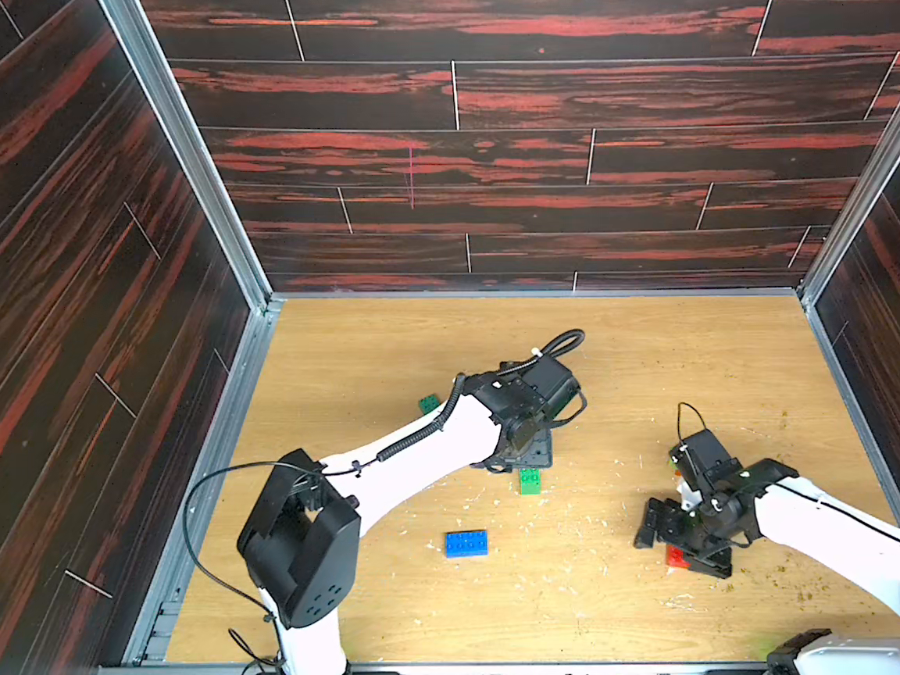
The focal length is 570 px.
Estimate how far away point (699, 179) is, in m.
1.028
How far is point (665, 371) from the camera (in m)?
1.104
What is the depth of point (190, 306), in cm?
101.0
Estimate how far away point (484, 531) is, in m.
0.895
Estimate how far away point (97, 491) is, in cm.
78.6
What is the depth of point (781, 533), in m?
0.592
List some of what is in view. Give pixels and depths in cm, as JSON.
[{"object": "blue 2x4 lego brick", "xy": [470, 544], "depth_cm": 86.9}]
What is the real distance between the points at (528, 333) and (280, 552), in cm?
74.9
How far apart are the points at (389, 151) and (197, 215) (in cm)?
37.5
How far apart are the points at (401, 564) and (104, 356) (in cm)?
51.6
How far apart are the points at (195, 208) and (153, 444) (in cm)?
42.3
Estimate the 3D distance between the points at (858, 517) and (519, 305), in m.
0.787
